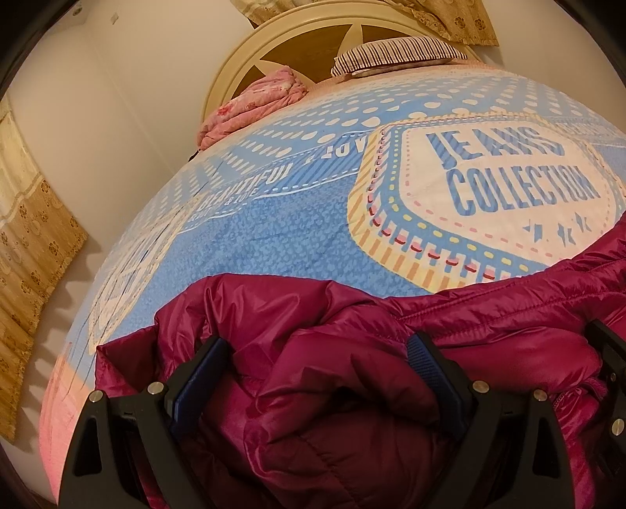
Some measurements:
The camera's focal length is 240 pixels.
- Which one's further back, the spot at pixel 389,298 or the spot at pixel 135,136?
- the spot at pixel 135,136
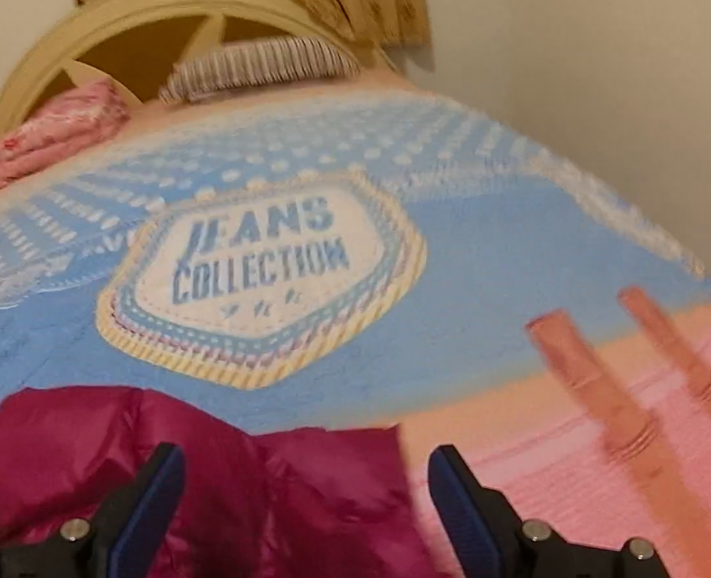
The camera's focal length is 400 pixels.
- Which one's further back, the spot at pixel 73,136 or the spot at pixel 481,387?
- the spot at pixel 73,136
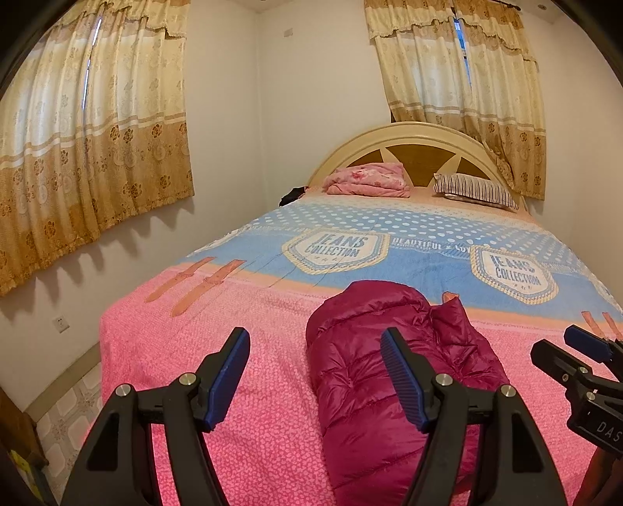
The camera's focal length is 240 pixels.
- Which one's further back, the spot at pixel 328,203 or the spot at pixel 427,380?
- the spot at pixel 328,203
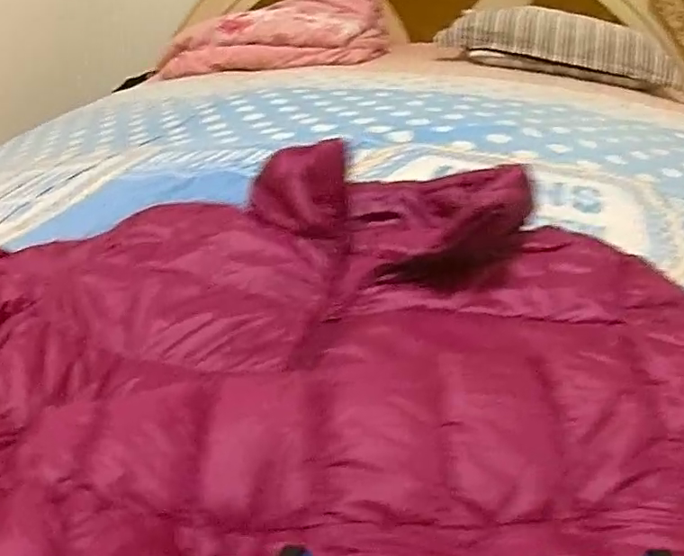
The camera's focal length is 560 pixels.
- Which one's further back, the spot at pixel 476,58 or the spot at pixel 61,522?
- the spot at pixel 476,58
